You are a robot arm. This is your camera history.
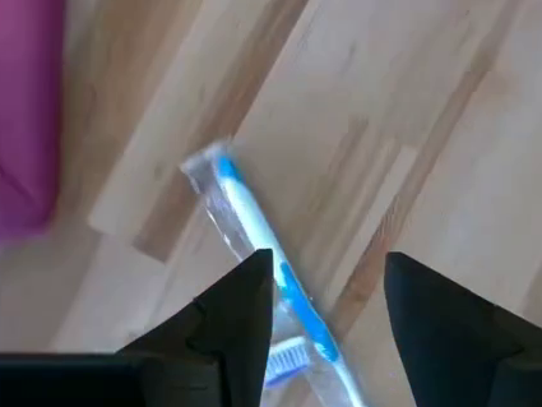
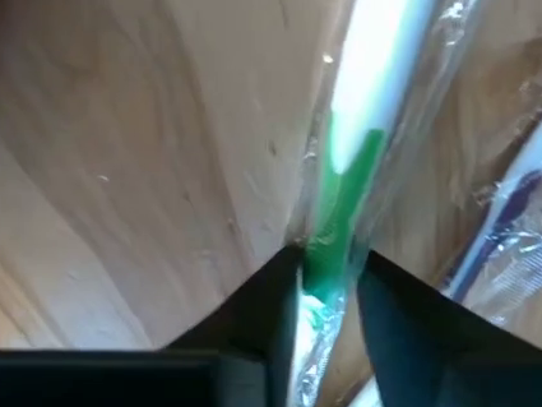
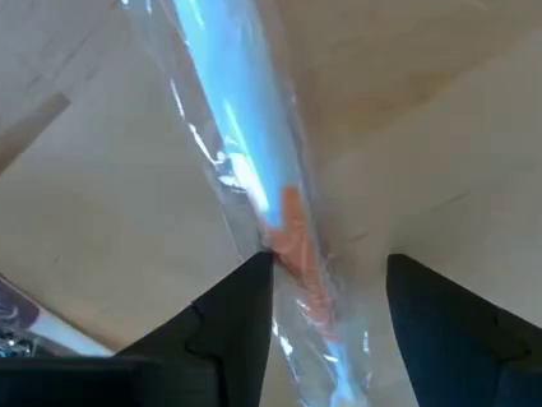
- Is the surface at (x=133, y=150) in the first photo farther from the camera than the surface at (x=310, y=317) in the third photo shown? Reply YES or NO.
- YES.
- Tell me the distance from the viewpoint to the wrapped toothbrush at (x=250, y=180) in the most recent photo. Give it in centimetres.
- 10 cm.
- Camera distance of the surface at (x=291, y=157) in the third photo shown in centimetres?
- 9 cm.
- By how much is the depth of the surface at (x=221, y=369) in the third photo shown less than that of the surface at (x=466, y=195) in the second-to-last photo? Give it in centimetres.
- 4 cm.
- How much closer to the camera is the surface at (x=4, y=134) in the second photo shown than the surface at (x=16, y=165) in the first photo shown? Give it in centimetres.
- 11 cm.
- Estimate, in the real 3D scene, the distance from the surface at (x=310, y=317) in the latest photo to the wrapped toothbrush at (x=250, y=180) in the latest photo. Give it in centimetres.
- 5 cm.
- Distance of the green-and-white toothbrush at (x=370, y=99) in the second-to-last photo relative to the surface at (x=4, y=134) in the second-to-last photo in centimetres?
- 8 cm.
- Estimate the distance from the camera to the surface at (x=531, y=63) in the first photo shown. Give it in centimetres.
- 22 cm.
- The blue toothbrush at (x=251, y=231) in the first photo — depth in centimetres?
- 22 cm.
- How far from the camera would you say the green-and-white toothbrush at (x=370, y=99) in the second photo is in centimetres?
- 8 cm.
